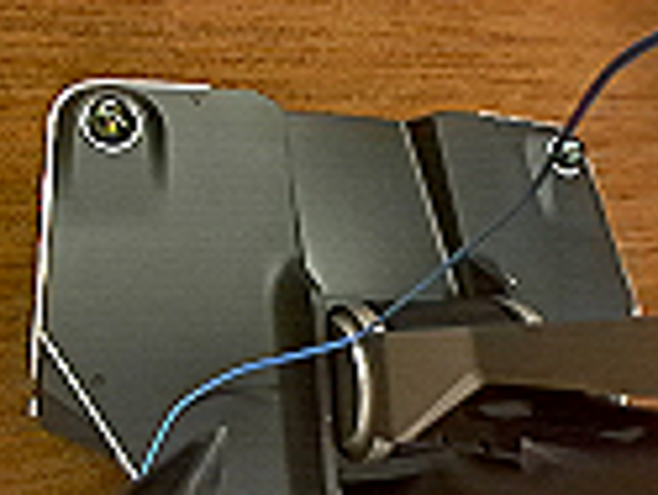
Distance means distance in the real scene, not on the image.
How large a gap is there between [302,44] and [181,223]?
556 mm

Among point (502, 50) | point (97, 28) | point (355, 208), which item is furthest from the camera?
point (502, 50)

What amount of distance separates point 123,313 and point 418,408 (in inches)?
9.82

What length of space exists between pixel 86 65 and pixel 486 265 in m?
0.647

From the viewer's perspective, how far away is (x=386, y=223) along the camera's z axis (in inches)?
22.07

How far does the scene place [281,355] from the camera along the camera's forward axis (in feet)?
1.371

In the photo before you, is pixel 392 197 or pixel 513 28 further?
pixel 513 28

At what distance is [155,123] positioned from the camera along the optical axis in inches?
17.61

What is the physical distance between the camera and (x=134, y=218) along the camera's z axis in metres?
0.420

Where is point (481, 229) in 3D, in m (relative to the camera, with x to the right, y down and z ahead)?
(0.175, -0.021, 0.570)

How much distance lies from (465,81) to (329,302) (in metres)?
0.738

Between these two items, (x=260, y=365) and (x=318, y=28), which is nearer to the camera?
(x=260, y=365)

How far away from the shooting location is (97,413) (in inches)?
14.35

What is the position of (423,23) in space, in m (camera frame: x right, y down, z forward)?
(0.186, -0.444, 0.966)

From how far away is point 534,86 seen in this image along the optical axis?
1048 mm

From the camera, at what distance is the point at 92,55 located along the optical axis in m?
0.715

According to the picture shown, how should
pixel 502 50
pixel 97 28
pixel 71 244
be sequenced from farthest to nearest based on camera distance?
pixel 502 50, pixel 97 28, pixel 71 244

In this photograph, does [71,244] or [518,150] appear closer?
[71,244]

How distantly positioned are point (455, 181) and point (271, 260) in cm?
25.9

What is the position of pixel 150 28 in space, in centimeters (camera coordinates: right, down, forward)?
(-29.3, -35.8, 75.9)

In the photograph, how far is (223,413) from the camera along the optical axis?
0.391 metres

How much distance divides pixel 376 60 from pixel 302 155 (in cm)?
46.3

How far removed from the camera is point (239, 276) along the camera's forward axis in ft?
1.416
